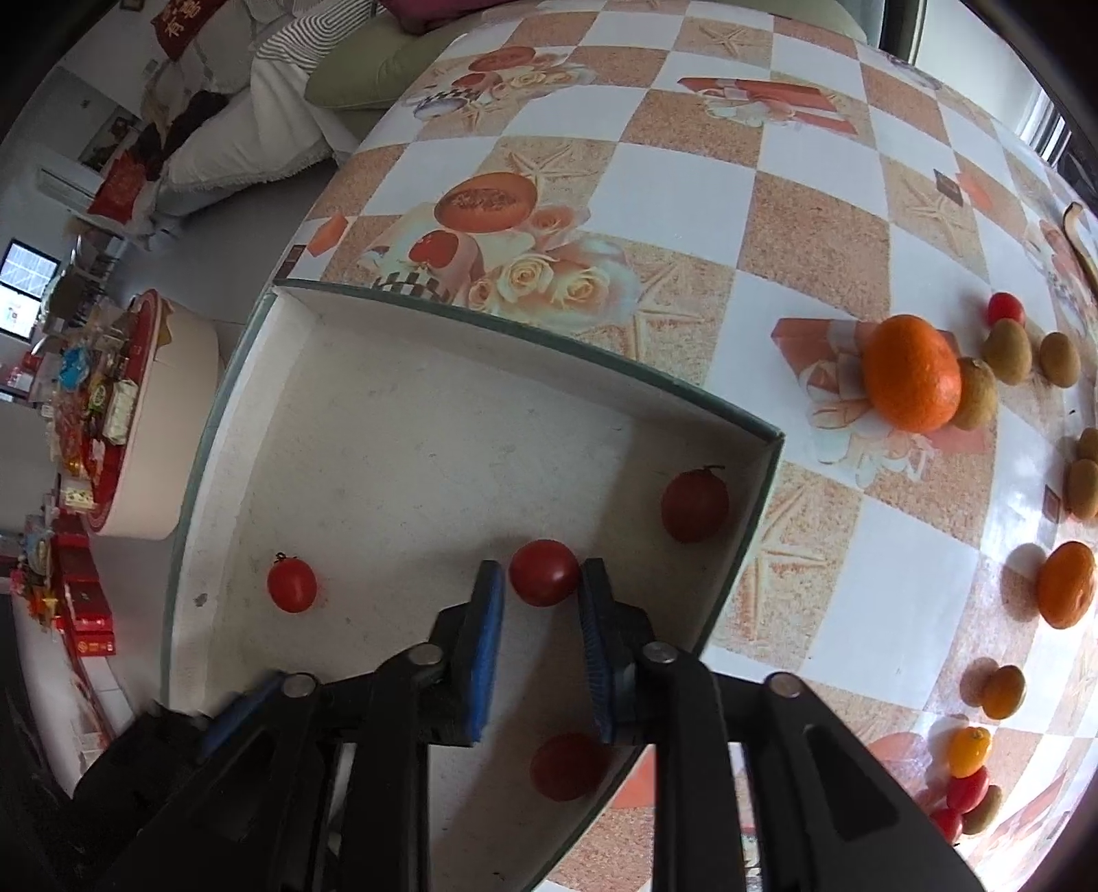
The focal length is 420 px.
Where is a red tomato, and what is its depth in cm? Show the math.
Pixel: (543, 571)
Edges: (513, 588), (576, 557)
Size in pixels = √((576 - 513)² + (588 - 557)²) = 70 px
True size ≈ 2.0 cm
Distance = focal length · true size / size in pixels = 420 · 2.0 / 70 = 12.0 cm
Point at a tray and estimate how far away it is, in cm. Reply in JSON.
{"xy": [480, 322], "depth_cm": 12.0}
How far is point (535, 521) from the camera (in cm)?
13.4
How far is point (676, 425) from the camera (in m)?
0.120
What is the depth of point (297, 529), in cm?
16.2
